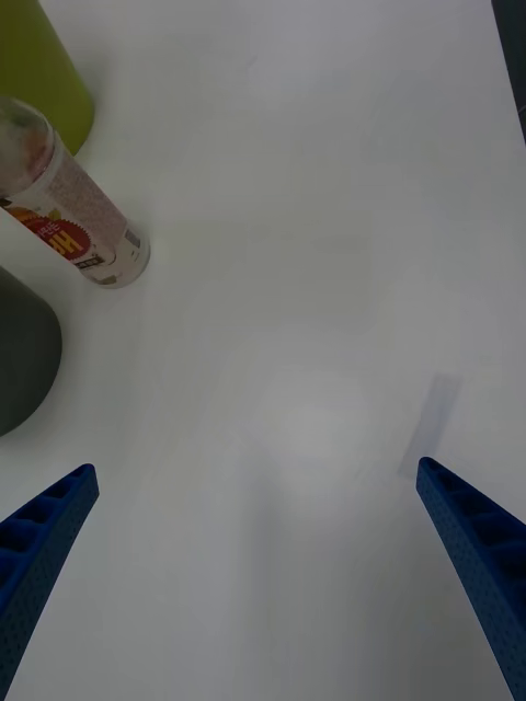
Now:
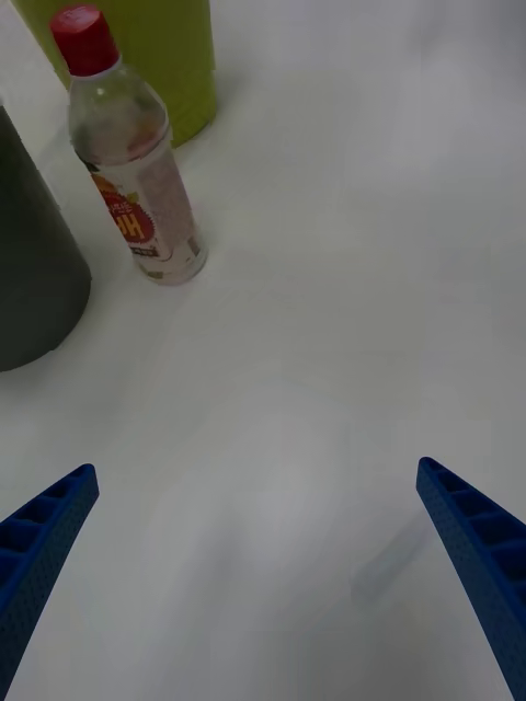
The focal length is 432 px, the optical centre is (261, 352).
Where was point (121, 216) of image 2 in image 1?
[52, 237]
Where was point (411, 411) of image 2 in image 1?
[390, 296]
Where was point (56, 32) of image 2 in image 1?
out of view
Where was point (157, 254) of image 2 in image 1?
[102, 260]
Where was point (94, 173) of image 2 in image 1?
[8, 207]
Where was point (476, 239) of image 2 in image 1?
[383, 117]
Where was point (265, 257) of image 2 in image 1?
[202, 221]
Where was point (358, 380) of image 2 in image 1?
[332, 291]
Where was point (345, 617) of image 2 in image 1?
[407, 493]
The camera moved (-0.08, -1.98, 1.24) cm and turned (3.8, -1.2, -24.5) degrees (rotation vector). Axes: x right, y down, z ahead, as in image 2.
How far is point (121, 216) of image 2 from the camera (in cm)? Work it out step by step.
In image 1: (52, 237)
Lens distortion: small
Without the rotation = (52, 237) rotated by (-3.8, 1.2, 24.5) degrees = (125, 196)
Disparity in y = 196 - 216 = -20 px
Pixels from centre = 196 - 352 = -156 px
Depth = (focal length × move down - pixels from centre × move ahead) / disparity = (432 × (-1.98) - (-156) × 1.24) / (-20) = (-855.36 - (-193.44)) / (-20) = -661.92 / (-20) = 33.1 cm
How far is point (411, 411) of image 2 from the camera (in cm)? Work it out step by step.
In image 1: (390, 296)
Lens distortion: small
Without the rotation = (390, 296) rotated by (-3.8, 1.2, 24.5) degrees = (405, 384)
Disparity in y = 384 - 411 = -27 px
Pixels from centre = 384 - 352 = 32 px
Depth = (focal length × move down - pixels from centre × move ahead) / disparity = (432 × (-1.98) - 32 × 1.24) / (-27) = (-855.36 - 39.68) / (-27) = -895.04 / (-27) = 33.1 cm
